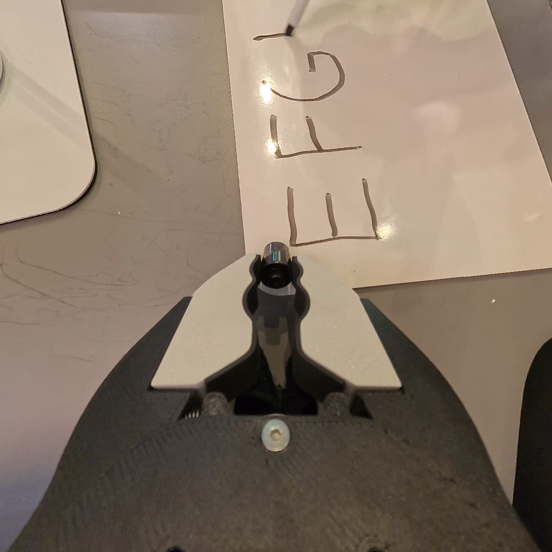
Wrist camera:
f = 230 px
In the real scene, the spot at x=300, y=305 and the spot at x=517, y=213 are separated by 182 mm, point to point.
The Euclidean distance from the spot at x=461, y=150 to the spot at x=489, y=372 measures 156 mm.
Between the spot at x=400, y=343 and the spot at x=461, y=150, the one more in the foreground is the spot at x=400, y=343.
